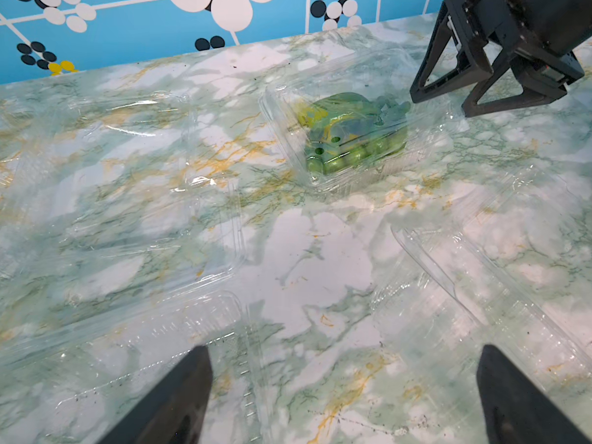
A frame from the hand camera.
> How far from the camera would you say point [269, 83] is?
42.5 cm
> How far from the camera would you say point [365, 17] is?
49.2 cm
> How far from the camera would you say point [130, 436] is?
7.3 cm
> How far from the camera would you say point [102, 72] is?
46.2 cm
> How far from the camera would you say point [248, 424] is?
25.9 cm
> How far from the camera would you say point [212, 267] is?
31.6 cm
